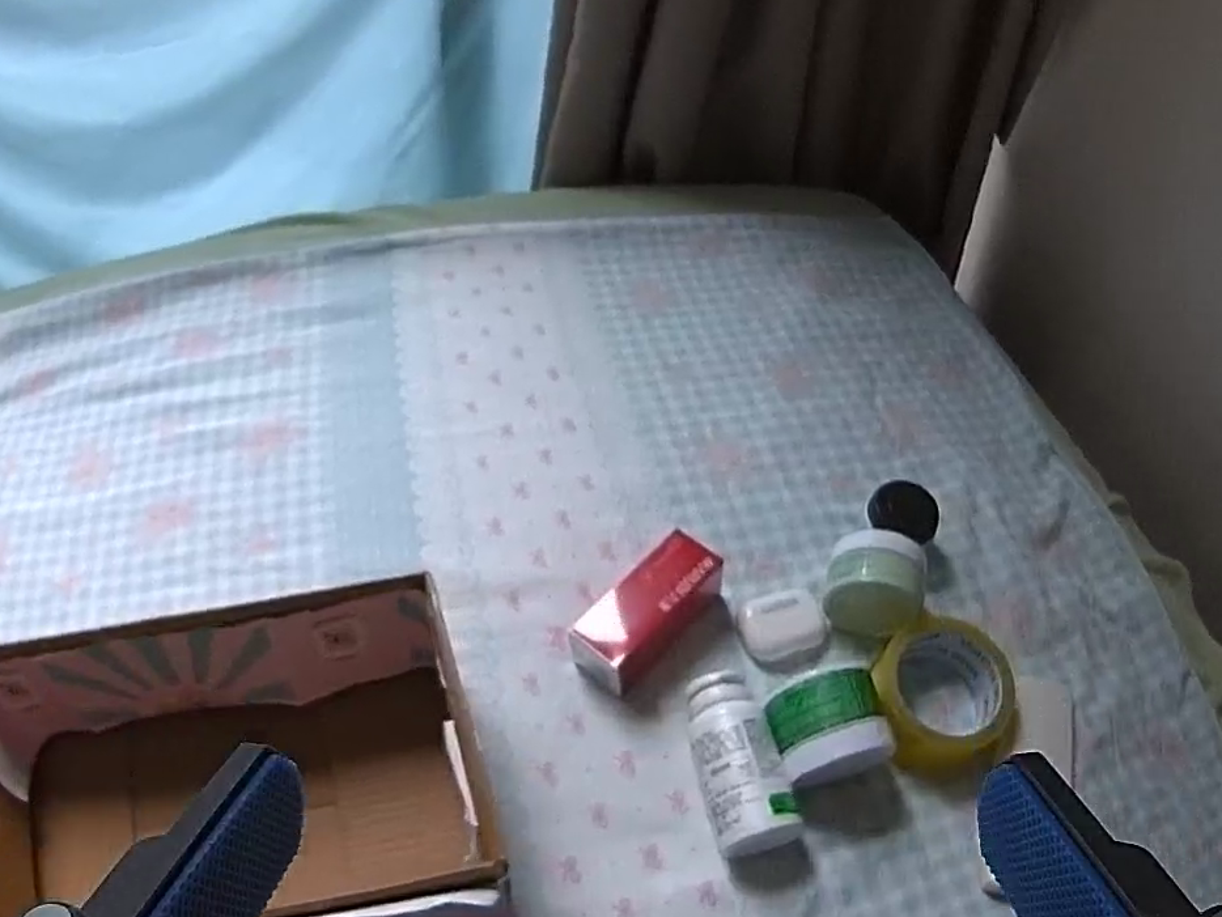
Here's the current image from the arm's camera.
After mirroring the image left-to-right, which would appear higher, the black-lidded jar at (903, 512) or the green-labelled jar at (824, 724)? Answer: the black-lidded jar
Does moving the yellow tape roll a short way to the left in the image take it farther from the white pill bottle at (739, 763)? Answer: no
